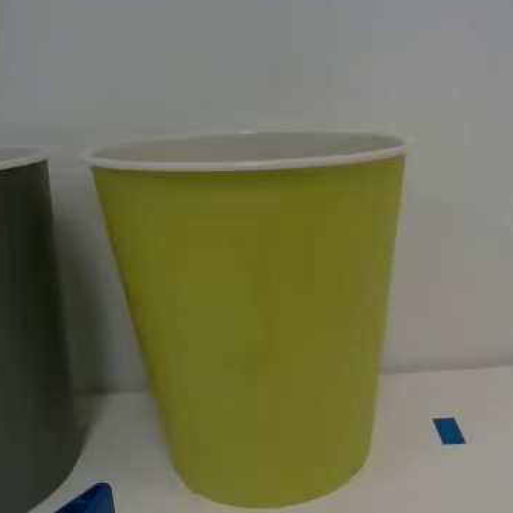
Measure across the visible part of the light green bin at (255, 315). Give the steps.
Real size: about 27.6 cm
Edges: (246, 132), (246, 506)
Apparent size = 506 - 132 = 374 px
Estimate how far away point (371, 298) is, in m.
0.351
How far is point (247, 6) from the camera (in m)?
0.403
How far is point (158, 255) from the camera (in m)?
0.303
